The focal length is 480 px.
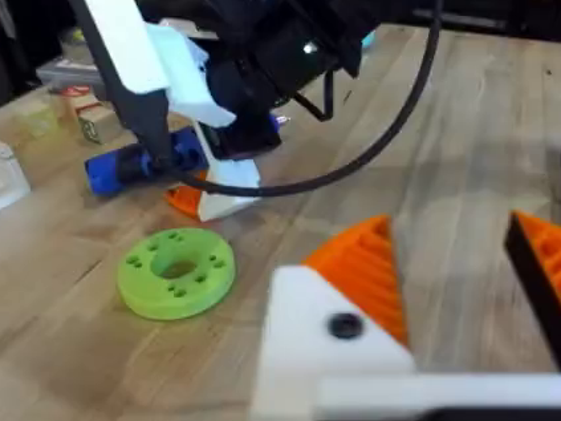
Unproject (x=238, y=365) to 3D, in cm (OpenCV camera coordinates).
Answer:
(-2.8, 10.6, 33.6)

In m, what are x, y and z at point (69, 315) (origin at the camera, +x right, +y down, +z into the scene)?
(-0.157, 0.079, 0.383)

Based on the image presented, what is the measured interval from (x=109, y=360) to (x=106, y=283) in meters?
0.08

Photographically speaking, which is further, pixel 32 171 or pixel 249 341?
pixel 32 171

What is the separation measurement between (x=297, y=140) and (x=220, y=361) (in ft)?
1.01

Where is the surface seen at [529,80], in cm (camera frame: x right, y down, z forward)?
(37.3, -19.5, 68.7)

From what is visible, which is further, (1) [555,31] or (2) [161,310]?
(1) [555,31]

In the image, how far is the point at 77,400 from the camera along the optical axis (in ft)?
1.07

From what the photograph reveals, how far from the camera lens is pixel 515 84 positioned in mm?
676

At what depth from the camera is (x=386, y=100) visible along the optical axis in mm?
650

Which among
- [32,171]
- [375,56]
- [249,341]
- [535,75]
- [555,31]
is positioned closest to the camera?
[249,341]

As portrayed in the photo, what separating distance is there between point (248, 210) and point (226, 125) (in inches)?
4.35

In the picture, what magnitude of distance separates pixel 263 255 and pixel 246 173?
0.07m

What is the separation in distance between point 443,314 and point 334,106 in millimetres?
361

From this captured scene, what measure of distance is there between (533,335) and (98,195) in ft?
1.36

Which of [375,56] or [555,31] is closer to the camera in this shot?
[375,56]

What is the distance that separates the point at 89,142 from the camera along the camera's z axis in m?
0.59

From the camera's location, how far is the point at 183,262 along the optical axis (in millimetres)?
412

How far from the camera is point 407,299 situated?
14.61 inches

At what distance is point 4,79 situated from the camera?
3.01 meters

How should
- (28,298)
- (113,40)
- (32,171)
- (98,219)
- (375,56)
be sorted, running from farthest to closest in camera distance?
1. (375,56)
2. (32,171)
3. (98,219)
4. (28,298)
5. (113,40)

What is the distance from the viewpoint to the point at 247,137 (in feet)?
1.29

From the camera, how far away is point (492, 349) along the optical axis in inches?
12.94
